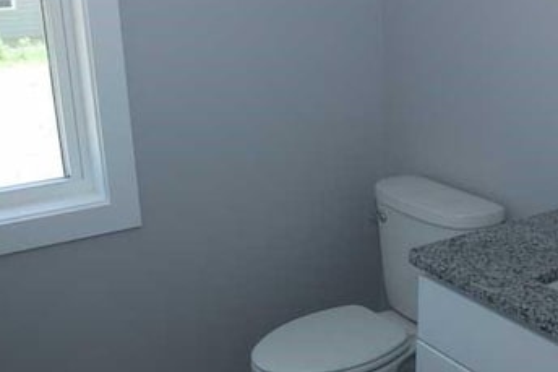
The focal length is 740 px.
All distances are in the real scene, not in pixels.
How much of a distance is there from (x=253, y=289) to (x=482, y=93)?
3.26 feet

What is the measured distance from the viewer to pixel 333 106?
2.48 m

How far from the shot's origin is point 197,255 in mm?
2387

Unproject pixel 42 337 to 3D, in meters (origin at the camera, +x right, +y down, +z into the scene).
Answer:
(-0.68, 0.44, 2.22)

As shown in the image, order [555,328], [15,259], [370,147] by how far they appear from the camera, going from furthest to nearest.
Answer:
[370,147], [15,259], [555,328]

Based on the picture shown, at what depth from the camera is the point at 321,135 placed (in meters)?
2.48

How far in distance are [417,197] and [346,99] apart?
493 millimetres

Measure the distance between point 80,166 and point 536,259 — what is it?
1.36 metres

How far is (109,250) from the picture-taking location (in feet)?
7.40

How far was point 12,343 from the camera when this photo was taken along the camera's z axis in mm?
2180

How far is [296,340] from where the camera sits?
6.99 feet

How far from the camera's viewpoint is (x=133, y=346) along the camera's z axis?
7.78ft

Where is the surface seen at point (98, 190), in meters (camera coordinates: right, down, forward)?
(-0.53, 0.02, 2.26)

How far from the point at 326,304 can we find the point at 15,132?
117 cm

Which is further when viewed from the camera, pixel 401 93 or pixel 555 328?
pixel 401 93

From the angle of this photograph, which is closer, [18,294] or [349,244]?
[18,294]

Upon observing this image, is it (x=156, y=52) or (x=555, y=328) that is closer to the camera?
(x=555, y=328)

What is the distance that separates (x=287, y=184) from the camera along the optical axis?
8.09ft

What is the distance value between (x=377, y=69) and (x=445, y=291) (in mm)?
1124

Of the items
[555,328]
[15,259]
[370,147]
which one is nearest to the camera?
[555,328]

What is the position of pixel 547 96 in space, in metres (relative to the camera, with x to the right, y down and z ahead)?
(0.70, -0.23, 1.89)

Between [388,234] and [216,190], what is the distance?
0.56 meters

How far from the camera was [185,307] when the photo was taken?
241cm
